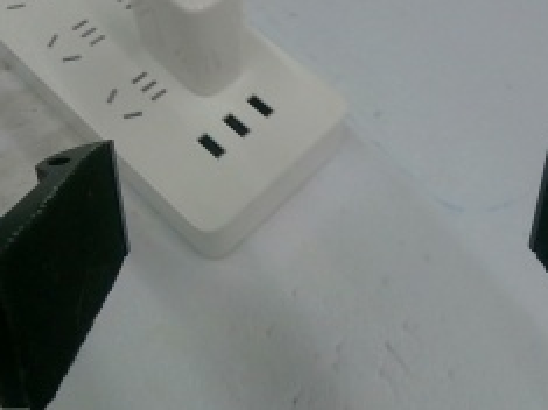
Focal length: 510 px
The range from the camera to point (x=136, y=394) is 19 cm.
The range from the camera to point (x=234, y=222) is 20 cm.
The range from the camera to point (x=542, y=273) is 22 cm.
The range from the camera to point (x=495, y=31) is 28 cm.
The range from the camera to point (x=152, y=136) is 21 cm.
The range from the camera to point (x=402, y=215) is 23 cm.
